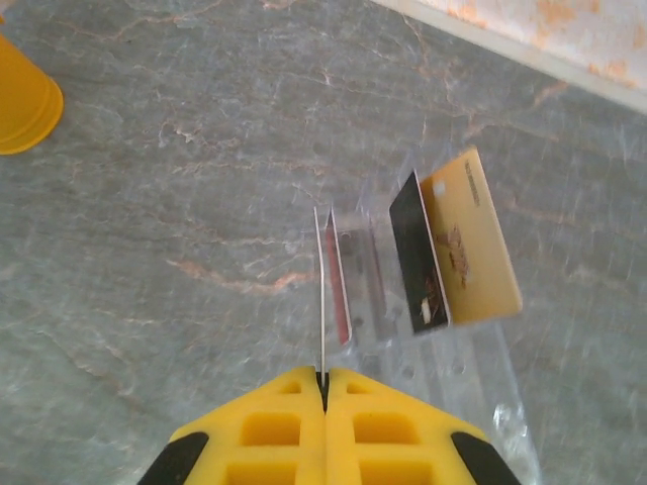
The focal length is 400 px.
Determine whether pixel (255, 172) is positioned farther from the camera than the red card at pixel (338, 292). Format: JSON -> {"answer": true}
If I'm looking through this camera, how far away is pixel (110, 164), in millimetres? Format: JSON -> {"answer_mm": 358}
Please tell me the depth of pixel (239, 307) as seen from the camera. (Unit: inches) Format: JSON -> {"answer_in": 11.9}
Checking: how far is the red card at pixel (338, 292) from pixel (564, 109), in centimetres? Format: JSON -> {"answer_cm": 24.5}
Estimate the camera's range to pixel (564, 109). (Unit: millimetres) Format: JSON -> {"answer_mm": 330}
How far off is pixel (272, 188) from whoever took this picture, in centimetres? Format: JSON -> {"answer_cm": 33.3}
